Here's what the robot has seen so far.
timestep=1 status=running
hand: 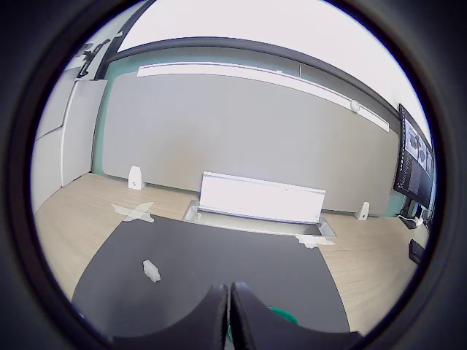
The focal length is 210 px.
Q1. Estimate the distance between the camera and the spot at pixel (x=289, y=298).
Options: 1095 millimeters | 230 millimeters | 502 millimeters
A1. 230 millimeters

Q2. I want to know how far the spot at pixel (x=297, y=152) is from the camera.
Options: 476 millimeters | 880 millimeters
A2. 476 millimeters

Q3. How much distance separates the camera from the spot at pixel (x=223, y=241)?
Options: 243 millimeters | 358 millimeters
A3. 358 millimeters

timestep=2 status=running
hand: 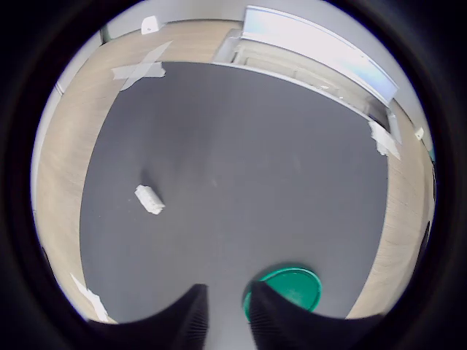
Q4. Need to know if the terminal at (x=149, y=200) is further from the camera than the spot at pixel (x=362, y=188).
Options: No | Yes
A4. No

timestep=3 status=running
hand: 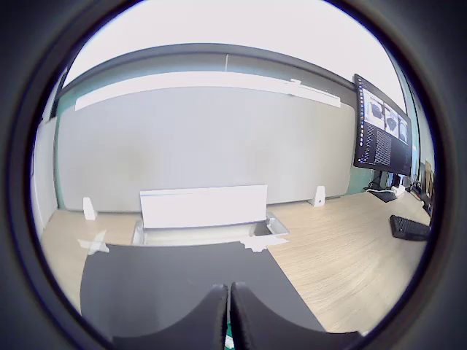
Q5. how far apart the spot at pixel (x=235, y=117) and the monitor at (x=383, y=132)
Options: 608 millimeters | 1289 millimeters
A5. 608 millimeters

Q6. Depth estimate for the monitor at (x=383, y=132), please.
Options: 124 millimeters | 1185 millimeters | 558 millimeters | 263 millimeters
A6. 558 millimeters

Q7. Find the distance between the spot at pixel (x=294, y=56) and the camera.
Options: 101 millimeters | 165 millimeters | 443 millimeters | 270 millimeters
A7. 443 millimeters

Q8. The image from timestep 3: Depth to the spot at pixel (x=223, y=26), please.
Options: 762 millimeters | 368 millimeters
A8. 368 millimeters

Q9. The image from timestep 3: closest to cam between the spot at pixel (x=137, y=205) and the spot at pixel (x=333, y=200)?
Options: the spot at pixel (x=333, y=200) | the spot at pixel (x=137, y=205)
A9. the spot at pixel (x=137, y=205)

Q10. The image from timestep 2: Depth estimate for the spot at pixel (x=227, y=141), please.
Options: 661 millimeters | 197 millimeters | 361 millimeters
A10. 197 millimeters

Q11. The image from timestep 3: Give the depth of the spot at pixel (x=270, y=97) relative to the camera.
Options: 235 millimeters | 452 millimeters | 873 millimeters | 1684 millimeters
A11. 452 millimeters

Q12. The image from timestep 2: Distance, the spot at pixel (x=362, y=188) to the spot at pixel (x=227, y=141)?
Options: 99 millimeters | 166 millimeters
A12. 166 millimeters

